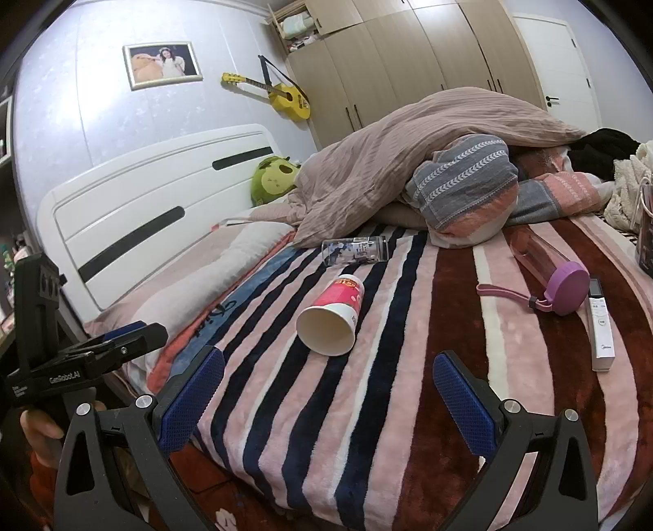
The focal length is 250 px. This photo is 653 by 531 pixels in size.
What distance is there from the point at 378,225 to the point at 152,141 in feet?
3.70

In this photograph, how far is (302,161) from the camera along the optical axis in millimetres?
1974

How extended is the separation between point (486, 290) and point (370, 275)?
237mm

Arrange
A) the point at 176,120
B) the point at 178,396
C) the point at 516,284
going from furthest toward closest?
the point at 176,120 > the point at 516,284 > the point at 178,396

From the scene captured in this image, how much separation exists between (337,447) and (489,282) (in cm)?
31.8

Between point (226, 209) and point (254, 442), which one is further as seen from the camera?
point (226, 209)

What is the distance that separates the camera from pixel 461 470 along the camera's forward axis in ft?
0.49

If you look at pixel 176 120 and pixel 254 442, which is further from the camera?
pixel 176 120

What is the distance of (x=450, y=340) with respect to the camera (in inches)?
10.80

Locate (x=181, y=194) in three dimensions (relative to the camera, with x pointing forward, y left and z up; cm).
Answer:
(92.5, 63.9, 36.4)

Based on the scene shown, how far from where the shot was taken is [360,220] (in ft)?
2.19

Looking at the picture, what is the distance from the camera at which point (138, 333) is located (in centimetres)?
13.9

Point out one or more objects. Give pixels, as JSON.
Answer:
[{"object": "white remote", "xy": [600, 327]}, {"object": "purple lid", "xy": [569, 288]}]

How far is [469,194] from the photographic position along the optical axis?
0.41m

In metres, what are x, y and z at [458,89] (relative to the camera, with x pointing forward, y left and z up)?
(0.535, -0.407, 0.582)

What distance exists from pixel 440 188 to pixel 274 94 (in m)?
1.81

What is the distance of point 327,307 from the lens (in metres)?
0.31

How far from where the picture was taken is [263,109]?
1556 mm
